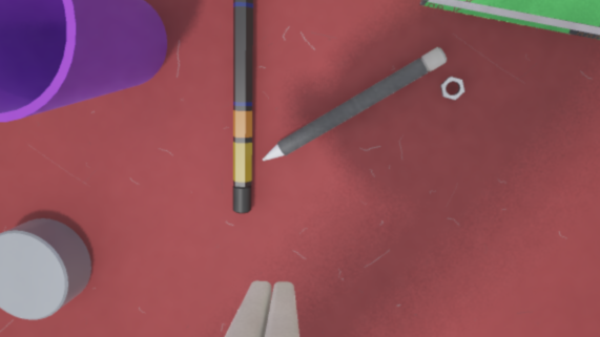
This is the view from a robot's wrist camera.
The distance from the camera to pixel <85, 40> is 15.2 cm.
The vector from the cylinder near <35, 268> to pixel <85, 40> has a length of 15.1 cm.
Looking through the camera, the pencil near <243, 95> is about 22.2 cm away.
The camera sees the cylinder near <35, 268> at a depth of 24.4 cm.
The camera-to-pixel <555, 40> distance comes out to 20.5 cm.
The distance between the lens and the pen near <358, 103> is 21.6 cm.
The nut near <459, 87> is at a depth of 21.2 cm.
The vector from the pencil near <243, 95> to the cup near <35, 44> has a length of 9.6 cm.
